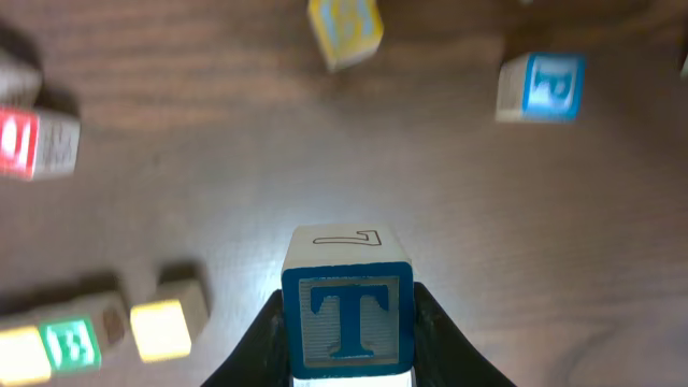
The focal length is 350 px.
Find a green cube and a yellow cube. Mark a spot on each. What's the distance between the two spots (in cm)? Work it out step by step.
Green cube: at (70, 340), depth ≈ 19.6 cm
Yellow cube: at (345, 19), depth ≈ 17.0 cm
Gap in the image plane ≈ 22.9 cm
Depth gap = 19.6 − 17.0 = 2.6 cm
Straight-line distance = √(gap in the image plane² + depth gap²) = √(22.9² + 2.6²) = 23.0 cm
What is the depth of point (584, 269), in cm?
22.4
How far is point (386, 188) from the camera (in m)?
0.215
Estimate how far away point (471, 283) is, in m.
0.225
